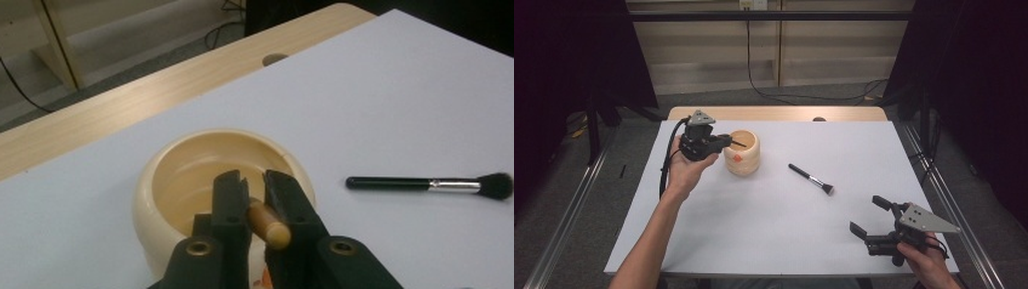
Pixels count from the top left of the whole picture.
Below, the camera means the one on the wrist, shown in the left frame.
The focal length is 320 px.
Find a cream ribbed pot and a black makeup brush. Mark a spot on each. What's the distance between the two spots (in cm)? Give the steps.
Cream ribbed pot: pixel (158, 217), depth: about 15.7 cm
Black makeup brush: pixel (427, 183), depth: about 28.8 cm
Gap across the image: about 21.8 cm
Depth gap = 28.8 - 15.7 = 13.1 cm
Total distance = sqrt(gap across the image^2 + depth gap^2) = sqrt(21.8^2 + 13.1^2) = 25.4 cm
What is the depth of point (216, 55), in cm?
47.2
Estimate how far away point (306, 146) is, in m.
0.329
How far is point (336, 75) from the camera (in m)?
0.410
